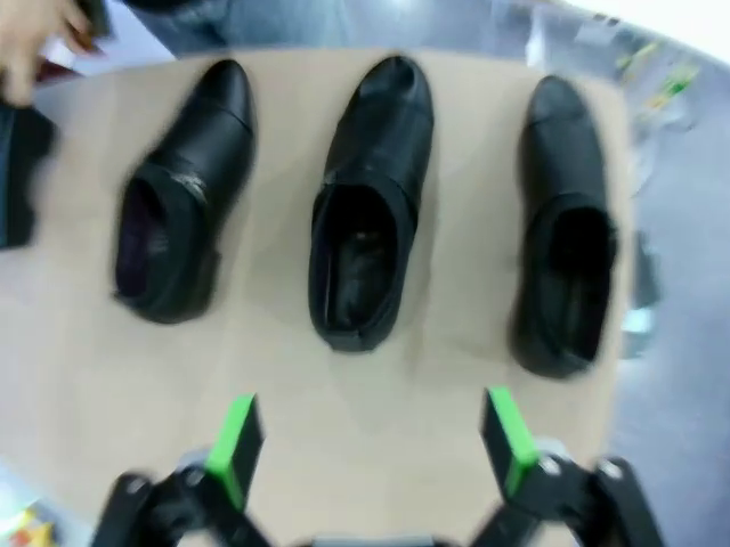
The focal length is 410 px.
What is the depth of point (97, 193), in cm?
41.3
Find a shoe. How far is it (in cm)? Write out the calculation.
Pixel: (361, 205)
Edges: (318, 194), (418, 212)
Apparent size = √((418 − 318)² + (212 − 194)²) = 102 px
Real size ≈ 7.3 cm
Depth = focal length × real size ÷ apparent size = 410 × 7.3 ÷ 102 = 29.3 cm
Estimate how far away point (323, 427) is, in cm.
36.3
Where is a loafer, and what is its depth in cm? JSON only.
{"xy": [572, 242], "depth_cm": 29.1}
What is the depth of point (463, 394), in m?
0.348
